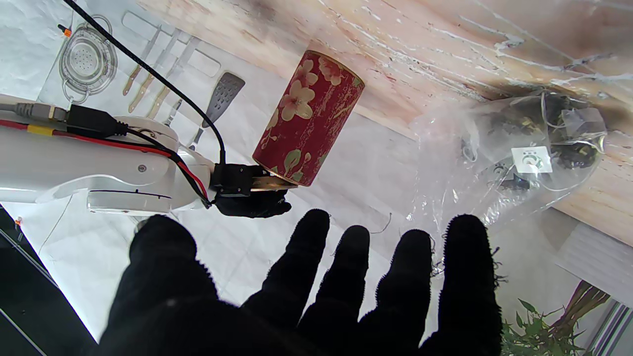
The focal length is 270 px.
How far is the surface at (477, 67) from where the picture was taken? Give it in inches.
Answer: I'd estimate 7.7 inches.
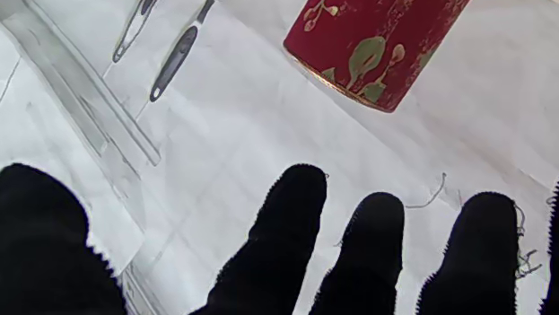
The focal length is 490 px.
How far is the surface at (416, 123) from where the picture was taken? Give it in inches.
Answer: I'd estimate 22.2 inches.
